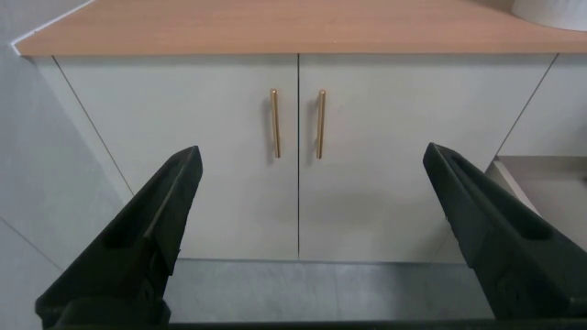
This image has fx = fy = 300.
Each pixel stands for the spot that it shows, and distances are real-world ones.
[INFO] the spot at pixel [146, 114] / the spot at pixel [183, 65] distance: 0.134 m
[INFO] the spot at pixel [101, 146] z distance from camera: 0.596 m
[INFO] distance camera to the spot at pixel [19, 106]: 0.461 m
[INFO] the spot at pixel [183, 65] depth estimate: 0.474 m
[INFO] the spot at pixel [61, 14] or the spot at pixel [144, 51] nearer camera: the spot at pixel [144, 51]
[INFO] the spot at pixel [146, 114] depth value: 0.543 m
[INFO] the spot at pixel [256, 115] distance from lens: 0.547 m
